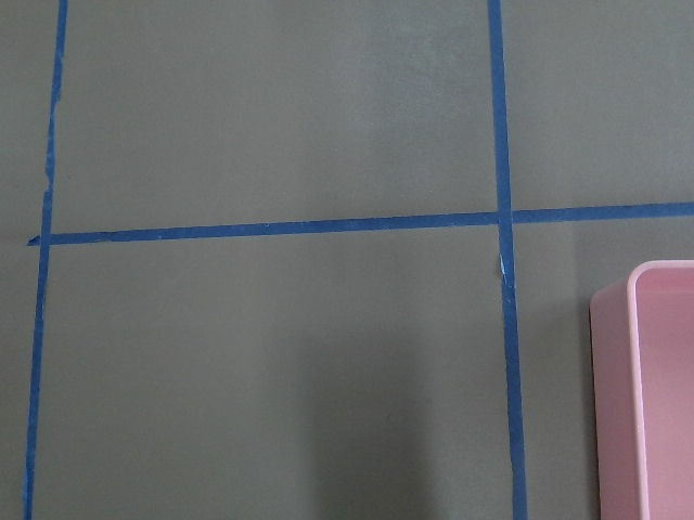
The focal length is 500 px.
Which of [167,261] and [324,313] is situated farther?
[167,261]

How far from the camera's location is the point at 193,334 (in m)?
0.424

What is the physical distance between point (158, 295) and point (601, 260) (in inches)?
14.17

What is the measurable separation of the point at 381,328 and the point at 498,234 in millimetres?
118

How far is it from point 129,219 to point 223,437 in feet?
0.680

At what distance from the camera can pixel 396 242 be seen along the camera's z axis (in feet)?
1.328

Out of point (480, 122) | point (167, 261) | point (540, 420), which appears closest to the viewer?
point (540, 420)

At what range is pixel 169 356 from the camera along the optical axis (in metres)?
0.425

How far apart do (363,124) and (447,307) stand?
16.7cm

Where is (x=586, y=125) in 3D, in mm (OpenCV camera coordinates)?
(185, -104, 391)

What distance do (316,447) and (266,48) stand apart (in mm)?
343

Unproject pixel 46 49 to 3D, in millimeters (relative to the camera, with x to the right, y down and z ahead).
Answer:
(-294, -204, 485)

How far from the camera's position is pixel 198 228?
435 mm

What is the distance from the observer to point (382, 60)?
42.5cm

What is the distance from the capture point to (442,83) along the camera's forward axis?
0.414 m

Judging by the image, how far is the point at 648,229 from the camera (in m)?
0.374

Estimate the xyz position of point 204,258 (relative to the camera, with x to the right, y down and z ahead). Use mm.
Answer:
(-124, 0, 431)

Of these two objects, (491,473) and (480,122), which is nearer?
(491,473)

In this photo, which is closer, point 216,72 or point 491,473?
point 491,473

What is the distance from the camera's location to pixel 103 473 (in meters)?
0.422

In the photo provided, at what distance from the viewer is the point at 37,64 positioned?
485 millimetres

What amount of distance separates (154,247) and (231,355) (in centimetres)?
11.9

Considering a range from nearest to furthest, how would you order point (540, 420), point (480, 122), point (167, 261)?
point (540, 420), point (480, 122), point (167, 261)
